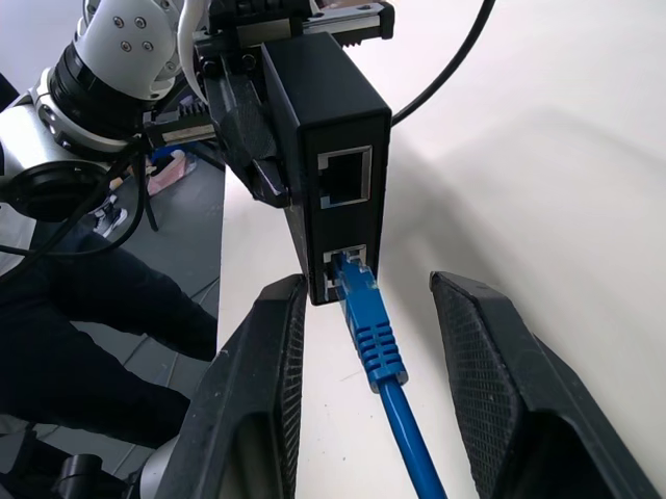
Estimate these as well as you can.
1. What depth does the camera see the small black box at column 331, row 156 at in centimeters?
Roughly 9.2 centimetres from the viewpoint.
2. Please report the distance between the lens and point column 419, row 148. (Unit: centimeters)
Depth: 30.5 centimetres.
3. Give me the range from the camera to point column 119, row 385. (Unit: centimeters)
79.4 centimetres.
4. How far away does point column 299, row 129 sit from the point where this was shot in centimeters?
8.6 centimetres, roughly.
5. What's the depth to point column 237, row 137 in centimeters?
About 11.3 centimetres from the camera.
